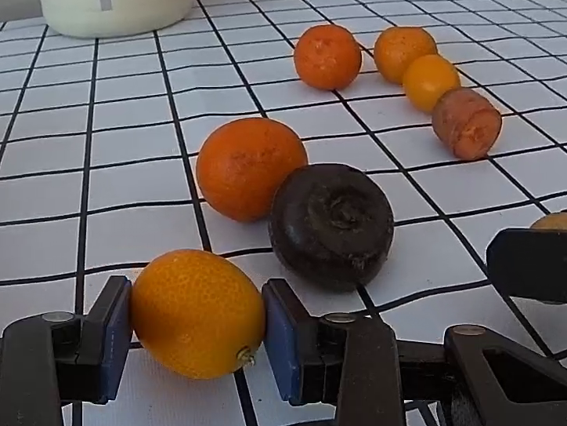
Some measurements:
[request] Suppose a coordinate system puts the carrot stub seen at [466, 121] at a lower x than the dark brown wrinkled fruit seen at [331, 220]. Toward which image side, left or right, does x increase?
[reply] left
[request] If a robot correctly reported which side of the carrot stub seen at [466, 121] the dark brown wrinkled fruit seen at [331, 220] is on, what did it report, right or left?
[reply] left
